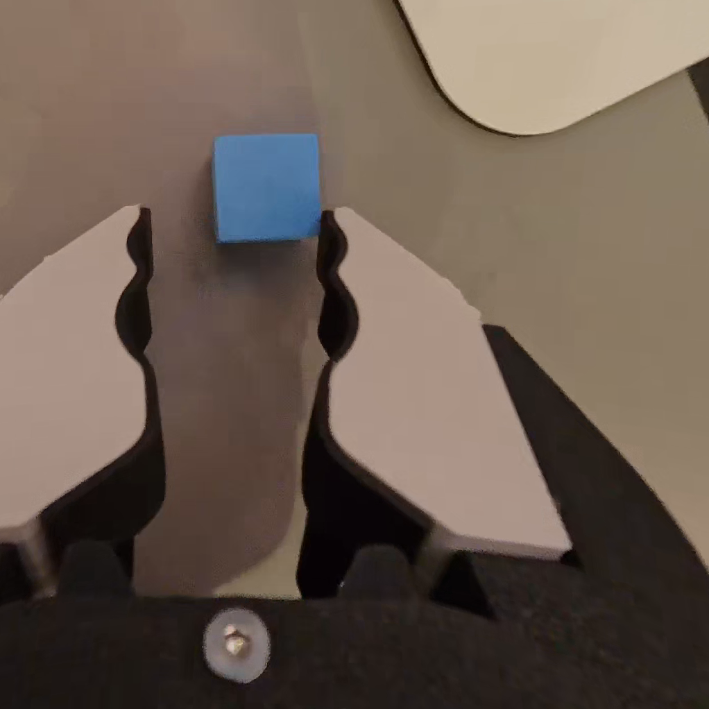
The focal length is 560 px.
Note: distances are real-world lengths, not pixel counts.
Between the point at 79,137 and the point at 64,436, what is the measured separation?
102 millimetres

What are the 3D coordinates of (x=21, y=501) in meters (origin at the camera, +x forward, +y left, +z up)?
(0.061, 0.038, -0.017)

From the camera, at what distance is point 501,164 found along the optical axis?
0.557 feet

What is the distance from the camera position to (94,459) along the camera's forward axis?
67 mm

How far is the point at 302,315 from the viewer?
16.1cm

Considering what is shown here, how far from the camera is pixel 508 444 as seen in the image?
8.1 centimetres

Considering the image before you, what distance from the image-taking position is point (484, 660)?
5.7cm

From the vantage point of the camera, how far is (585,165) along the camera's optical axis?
0.177 meters

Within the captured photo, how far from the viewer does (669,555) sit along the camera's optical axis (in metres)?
0.074

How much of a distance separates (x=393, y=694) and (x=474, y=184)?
0.142 metres

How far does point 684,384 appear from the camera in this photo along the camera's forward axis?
197 mm

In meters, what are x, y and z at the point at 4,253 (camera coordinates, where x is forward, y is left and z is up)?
(0.133, 0.095, 0.027)

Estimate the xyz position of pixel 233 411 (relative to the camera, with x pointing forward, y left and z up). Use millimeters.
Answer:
(160, 35, -15)

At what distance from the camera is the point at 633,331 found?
19.0cm
